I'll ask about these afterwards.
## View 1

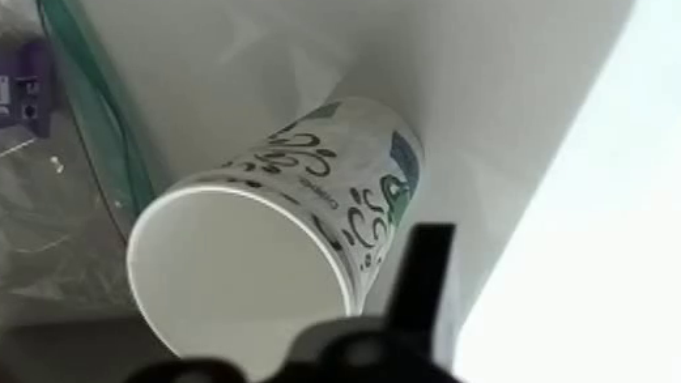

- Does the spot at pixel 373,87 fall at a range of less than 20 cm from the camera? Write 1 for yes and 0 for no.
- 0
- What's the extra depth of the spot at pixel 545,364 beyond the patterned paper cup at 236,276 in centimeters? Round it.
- 10 cm.
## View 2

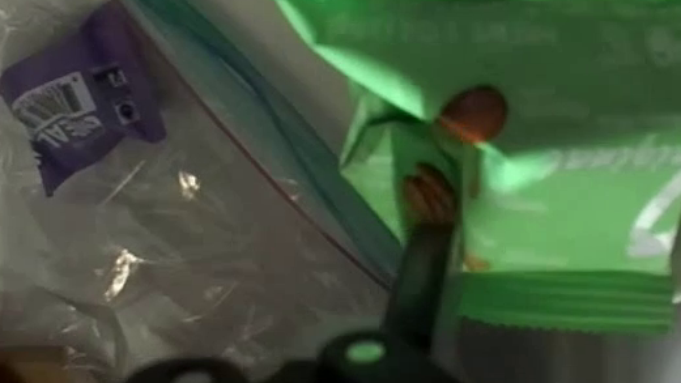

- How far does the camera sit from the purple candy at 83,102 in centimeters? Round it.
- 34 cm.
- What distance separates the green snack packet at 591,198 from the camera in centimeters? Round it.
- 16 cm.
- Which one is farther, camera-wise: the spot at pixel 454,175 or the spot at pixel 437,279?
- The spot at pixel 454,175.
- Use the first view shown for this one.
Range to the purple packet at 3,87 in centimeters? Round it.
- 50 cm.
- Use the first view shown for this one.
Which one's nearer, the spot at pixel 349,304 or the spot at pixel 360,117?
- The spot at pixel 349,304.
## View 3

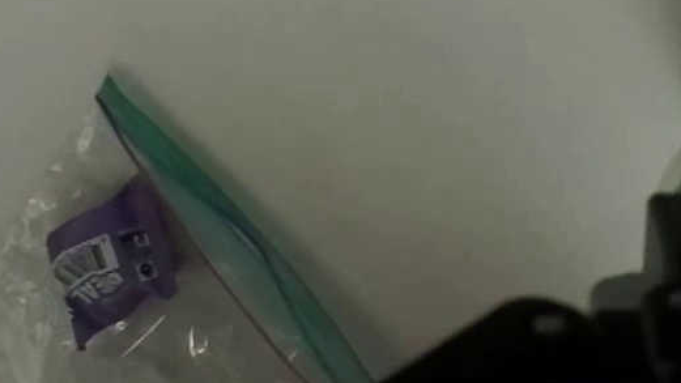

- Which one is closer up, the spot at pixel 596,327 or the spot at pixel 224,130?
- The spot at pixel 596,327.
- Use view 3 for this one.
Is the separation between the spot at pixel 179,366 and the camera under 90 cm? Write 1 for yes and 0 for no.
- 1
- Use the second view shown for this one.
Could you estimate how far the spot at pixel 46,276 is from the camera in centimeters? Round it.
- 39 cm.
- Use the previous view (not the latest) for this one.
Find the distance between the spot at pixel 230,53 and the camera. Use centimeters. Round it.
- 34 cm.
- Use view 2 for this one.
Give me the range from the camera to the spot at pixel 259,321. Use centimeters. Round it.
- 38 cm.
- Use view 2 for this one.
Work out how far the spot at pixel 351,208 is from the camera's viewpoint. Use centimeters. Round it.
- 34 cm.
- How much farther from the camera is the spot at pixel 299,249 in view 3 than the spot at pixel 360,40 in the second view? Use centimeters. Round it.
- 22 cm.
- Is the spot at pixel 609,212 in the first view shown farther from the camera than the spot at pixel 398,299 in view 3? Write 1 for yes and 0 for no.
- 1
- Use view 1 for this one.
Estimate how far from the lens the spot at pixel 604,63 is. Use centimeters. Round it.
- 40 cm.
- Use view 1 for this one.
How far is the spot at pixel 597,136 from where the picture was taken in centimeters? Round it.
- 41 cm.
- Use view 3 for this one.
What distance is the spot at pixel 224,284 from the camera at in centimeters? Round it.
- 37 cm.
